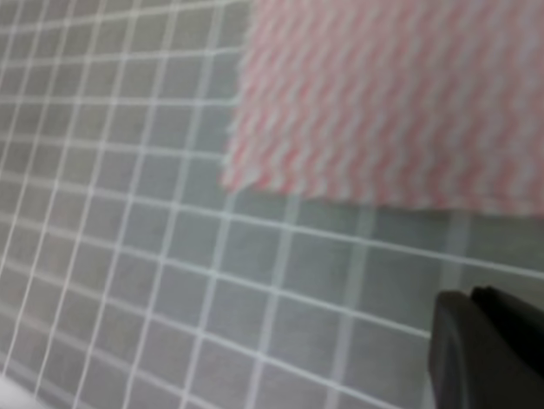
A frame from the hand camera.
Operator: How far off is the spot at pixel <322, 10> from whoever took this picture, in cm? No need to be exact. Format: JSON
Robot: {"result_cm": 34}
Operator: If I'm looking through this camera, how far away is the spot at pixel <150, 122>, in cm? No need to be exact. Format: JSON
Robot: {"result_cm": 41}
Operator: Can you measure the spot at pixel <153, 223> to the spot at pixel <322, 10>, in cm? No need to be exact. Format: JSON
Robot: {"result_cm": 18}
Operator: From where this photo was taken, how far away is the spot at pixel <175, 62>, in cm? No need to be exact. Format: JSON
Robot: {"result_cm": 41}
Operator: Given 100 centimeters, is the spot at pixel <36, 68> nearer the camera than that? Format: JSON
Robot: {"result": true}
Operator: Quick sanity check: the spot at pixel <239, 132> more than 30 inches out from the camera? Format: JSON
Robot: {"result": false}
